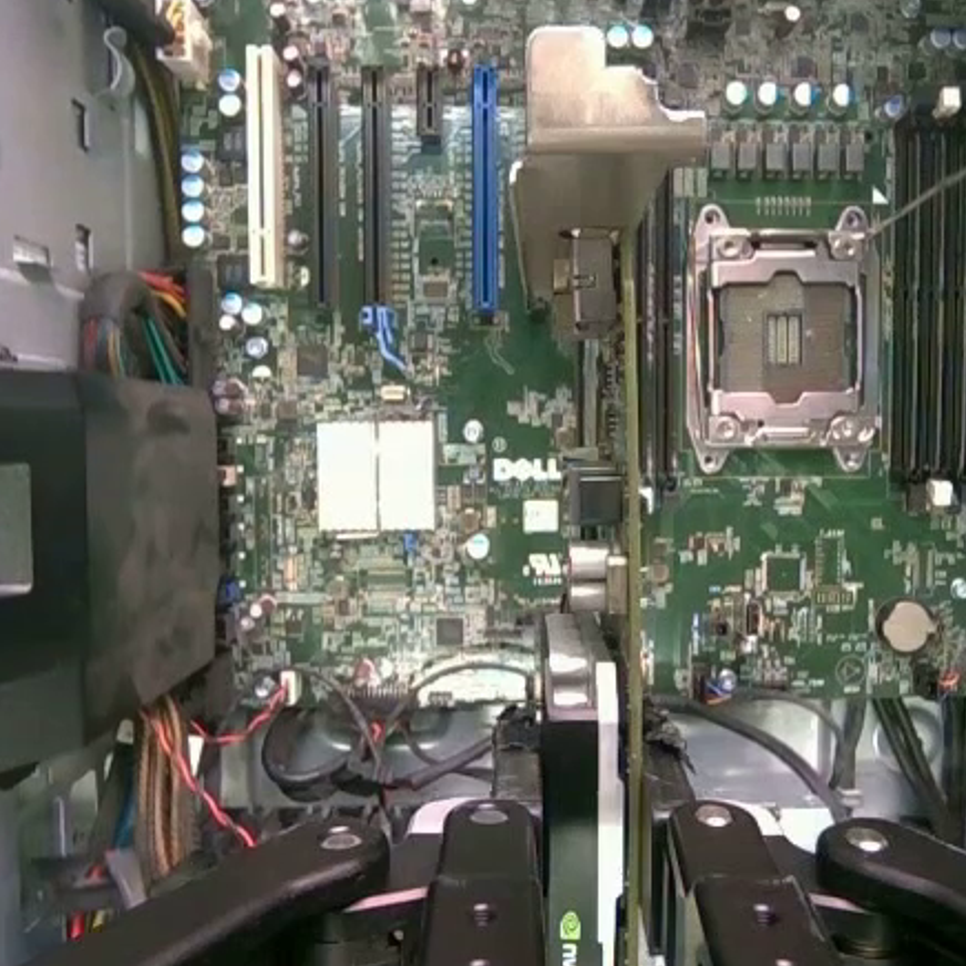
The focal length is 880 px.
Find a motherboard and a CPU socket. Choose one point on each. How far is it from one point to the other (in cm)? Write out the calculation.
Motherboard: at (428, 406), depth ≈ 33.7 cm
CPU socket: at (783, 322), depth ≈ 33.8 cm
Gap across the image ≈ 14.1 cm
Depth gap = 33.8 - 33.7 = 0.1 cm
Straight-line distance = √(gap across the image² + depth gap²) = √(14.1² + 0.1²) = 14.1 cm
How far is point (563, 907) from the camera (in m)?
0.132
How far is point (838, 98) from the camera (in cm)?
32.8
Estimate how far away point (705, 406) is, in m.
0.339
